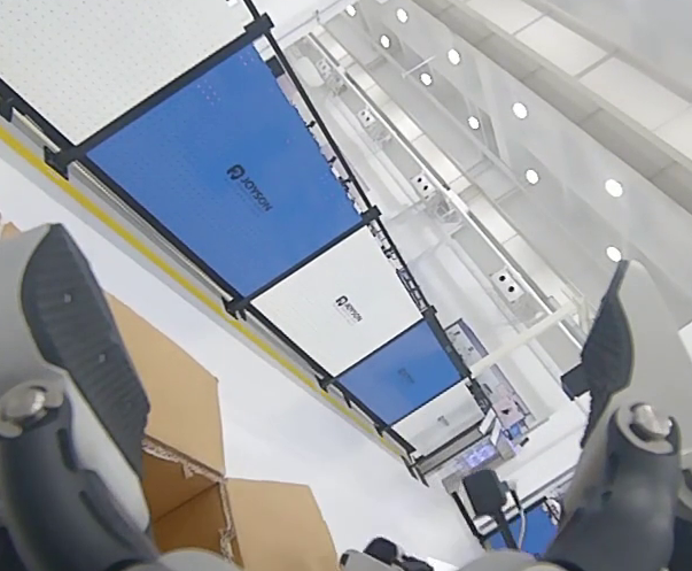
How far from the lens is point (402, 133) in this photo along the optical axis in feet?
26.340

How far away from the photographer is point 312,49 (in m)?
8.356

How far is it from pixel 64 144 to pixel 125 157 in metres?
0.278

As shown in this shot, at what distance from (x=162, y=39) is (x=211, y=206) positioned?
0.964m

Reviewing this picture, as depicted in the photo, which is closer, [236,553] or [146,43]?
[236,553]

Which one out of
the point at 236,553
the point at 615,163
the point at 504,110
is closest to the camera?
the point at 236,553

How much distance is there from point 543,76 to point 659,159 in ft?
6.553

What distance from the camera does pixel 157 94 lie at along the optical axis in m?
2.454

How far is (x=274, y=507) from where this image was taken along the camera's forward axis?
2.093 ft

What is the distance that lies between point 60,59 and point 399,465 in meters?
4.707

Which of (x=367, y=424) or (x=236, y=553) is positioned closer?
(x=236, y=553)

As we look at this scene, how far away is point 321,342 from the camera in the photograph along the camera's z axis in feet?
14.145

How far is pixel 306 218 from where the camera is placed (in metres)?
3.393

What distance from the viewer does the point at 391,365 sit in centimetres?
492.6

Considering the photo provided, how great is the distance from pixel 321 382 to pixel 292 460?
4.975 ft

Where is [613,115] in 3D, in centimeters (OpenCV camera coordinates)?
(353.3, -223.5, 702.1)

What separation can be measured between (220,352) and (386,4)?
7664 mm

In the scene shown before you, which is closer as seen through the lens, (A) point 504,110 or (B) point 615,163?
(B) point 615,163

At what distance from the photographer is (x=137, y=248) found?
9.129ft

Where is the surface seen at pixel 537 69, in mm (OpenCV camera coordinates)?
(2764, -3100, 7629)

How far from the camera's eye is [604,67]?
6.801 meters

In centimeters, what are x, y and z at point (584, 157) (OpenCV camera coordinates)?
(327.5, -174.0, 736.2)

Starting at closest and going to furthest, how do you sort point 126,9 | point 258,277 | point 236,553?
point 236,553
point 126,9
point 258,277
